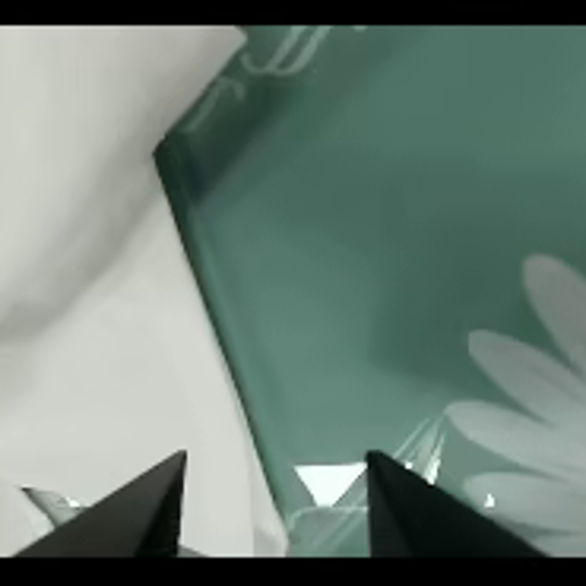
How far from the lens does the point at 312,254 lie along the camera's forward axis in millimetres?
193

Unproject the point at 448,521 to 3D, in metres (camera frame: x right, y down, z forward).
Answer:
(0.031, 0.046, 0.146)

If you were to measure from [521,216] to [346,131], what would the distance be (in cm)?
4.4

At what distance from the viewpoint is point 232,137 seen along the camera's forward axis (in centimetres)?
19.1

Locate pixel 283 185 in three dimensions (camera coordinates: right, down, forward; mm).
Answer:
(-2, -28, 188)

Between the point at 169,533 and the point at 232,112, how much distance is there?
0.11 meters

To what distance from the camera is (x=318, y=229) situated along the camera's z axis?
18.8cm

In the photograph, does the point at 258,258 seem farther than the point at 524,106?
Yes

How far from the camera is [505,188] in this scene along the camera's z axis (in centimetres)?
15.6

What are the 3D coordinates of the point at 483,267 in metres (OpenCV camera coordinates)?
(0.043, -0.006, 0.167)

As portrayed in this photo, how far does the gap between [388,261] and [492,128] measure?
42 millimetres

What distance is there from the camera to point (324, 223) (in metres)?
0.19

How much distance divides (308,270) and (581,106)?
0.261 feet

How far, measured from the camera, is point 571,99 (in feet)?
0.47

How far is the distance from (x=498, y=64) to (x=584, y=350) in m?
0.06

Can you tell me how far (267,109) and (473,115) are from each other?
5.2 centimetres

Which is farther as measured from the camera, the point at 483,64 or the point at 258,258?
the point at 258,258

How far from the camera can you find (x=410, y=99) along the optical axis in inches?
6.27

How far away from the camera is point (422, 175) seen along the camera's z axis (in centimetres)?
16.5

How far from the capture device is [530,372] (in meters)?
0.17
